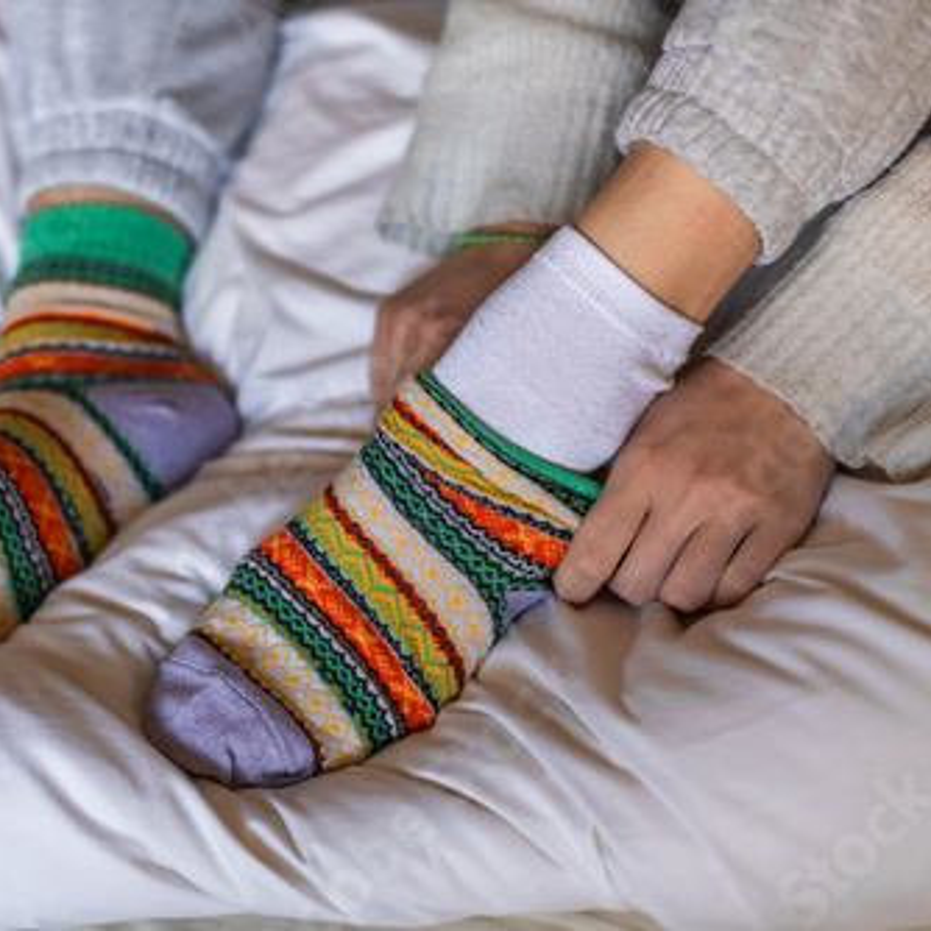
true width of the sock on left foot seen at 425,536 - 89 mm
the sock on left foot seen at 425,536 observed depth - 823 mm
